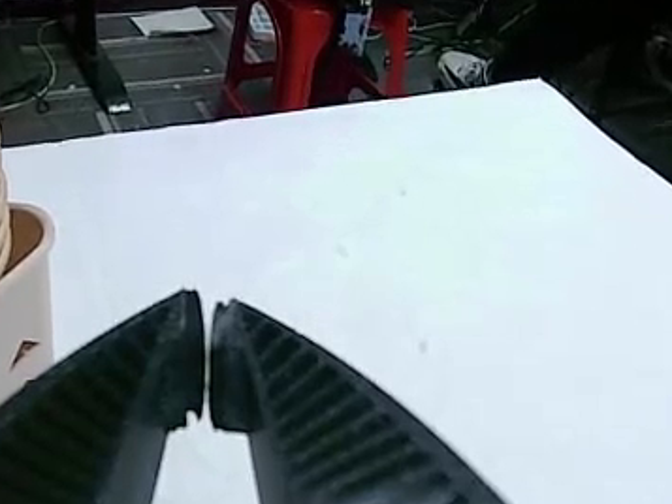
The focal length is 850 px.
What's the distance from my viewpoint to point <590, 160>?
52.8cm
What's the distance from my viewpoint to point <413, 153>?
51.9cm
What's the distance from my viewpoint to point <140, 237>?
44.3cm
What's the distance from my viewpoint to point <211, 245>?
44.4cm
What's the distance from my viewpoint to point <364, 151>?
51.6cm
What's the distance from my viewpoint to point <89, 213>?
45.2cm
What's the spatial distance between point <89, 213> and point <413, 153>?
19.5cm
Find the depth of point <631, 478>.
37.3cm
